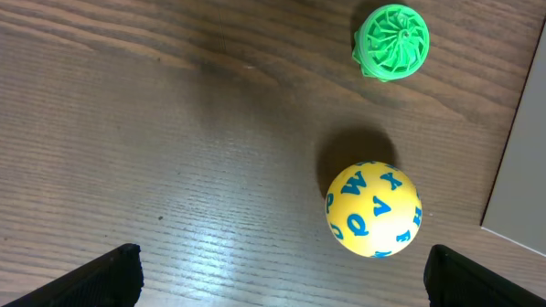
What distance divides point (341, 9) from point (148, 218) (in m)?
0.219

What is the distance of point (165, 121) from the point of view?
0.224 metres

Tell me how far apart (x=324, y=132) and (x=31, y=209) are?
228 mm

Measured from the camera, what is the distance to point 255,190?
0.235m

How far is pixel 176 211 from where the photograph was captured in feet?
0.759

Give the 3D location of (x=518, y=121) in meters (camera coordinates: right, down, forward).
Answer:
(0.209, -0.027, 0.246)

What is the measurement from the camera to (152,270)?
23.4 cm

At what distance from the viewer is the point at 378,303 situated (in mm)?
252

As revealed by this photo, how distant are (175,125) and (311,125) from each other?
10.4 centimetres

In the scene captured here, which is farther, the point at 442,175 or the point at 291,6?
the point at 442,175

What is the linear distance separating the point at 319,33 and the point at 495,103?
0.161 metres

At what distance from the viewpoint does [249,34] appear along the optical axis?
223mm

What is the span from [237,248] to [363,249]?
100 millimetres

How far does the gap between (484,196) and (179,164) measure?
0.845 feet

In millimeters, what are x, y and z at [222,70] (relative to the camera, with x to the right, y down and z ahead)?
(-38, -62, 224)

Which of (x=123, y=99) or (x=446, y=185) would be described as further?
(x=446, y=185)

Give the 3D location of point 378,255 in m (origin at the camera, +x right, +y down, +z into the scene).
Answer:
(0.068, 0.066, 0.190)

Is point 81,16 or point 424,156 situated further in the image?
point 424,156

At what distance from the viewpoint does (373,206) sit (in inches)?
7.08

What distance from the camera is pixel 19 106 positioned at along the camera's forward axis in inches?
8.48

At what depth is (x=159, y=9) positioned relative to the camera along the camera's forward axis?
0.712 feet
